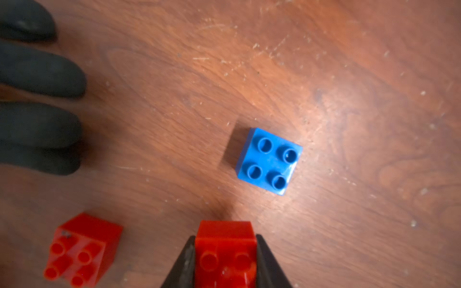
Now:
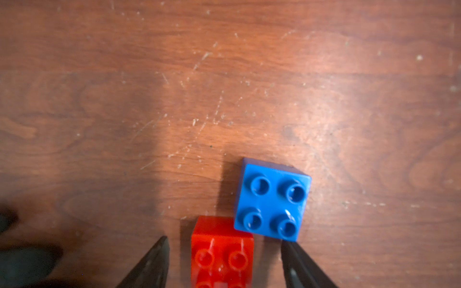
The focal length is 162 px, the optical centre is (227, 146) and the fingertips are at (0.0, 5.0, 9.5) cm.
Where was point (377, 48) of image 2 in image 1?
[402, 70]
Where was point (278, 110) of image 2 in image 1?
[319, 74]
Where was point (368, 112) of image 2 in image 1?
[376, 112]
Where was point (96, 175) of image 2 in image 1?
[152, 41]
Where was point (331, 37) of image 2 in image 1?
[378, 43]
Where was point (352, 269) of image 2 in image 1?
[312, 223]
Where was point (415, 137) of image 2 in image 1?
[396, 147]
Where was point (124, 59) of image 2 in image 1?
out of view
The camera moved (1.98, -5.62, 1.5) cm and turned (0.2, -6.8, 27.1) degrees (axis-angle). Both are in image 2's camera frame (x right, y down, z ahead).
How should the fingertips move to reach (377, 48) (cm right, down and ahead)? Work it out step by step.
In image 1: (402, 70)
Lens distortion: small
With the camera's turn undone = (402, 70) rotated by (-0.2, 6.8, -27.1) degrees = (384, -25)
Disparity in y = -25 - 48 = -73 px
Pixels from centre = -25 - 146 = -171 px
Depth = (focal length * move down - pixels from centre * move ahead) / disparity = (162 * (-5.62) - (-171) * 1.5) / (-73) = (-910.44 - (-256.5)) / (-73) = -653.94 / (-73) = 9.0 cm
Right of the camera: about 8.3 cm
Down from the camera: about -5.1 cm
From the fingertips = (right, down, depth) - fingertips = (8.3, -5.1, 9.0) - (0.0, 5.0, 9.5) = (8.3, -10.1, -0.5) cm
Between the fingers? no
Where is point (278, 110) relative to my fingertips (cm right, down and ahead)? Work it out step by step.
In image 1: (319, 74)
Lens distortion: small
With the camera's turn undone = (319, 74) rotated by (-0.2, 6.8, -27.1) degrees = (298, 29)
Disparity in y = 29 - 110 = -81 px
Pixels from centre = 29 - 146 = -117 px
Depth = (focal length * move down - pixels from centre * move ahead) / disparity = (162 * (-5.62) - (-117) * 1.5) / (-81) = (-910.44 - (-175.5)) / (-81) = -734.94 / (-81) = 9.1 cm
Right of the camera = (x - centre x) * depth / focal length = (278 - 227) * 9.1 / 162 = 2.9 cm
Down from the camera = (y - centre y) * depth / focal length = (110 - 146) * 9.1 / 162 = -2.0 cm
From the fingertips = (right, down, depth) - fingertips = (2.9, -2.0, 9.1) - (0.0, 5.0, 9.5) = (2.9, -7.0, -0.4) cm
Between the fingers? no
